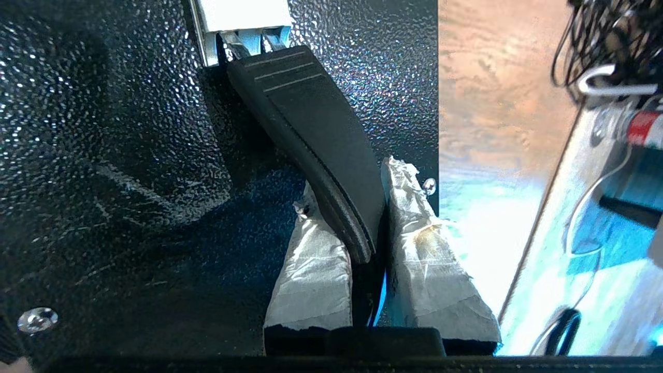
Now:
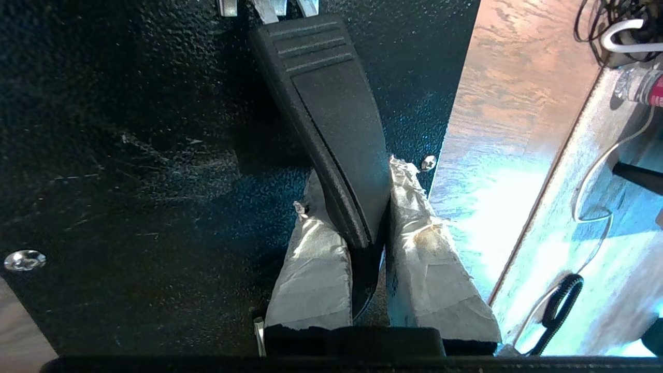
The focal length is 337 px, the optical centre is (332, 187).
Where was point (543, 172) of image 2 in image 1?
[533, 210]
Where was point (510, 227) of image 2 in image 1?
[505, 266]
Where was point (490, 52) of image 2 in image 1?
[475, 100]
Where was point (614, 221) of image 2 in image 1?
[604, 253]
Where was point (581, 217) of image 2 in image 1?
[573, 252]
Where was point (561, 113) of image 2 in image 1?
[546, 153]
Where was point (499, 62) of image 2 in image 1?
[484, 109]
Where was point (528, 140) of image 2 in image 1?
[516, 180]
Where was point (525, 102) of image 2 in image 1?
[511, 144]
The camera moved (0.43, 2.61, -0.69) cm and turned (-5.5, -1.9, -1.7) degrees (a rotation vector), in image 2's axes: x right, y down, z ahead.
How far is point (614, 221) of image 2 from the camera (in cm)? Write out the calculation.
Same point in image 1: (604, 253)
Lens distortion: small
Corrected for the turn = (604, 253) rotated by (5.5, 1.9, 1.7) degrees = (617, 230)
Disparity in y = 230 - 221 = 9 px, too small to triangulate
Estimated depth ≈ 102.2 cm
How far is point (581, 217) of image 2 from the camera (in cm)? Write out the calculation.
Same point in image 1: (573, 252)
Lens distortion: small
Corrected for the turn = (573, 252) rotated by (5.5, 1.9, 1.7) degrees = (585, 227)
Disparity in y = 227 - 217 = 10 px
Pixels from centre = 227 - 187 = 40 px
Depth = (focal length * move down - pixels from centre * move ahead) / disparity = (337 * 2.61 - 40 * (-0.69)) / 10 = (879.57 - (-27.6)) / 10 = 907.17 / 10 = 90.7 cm
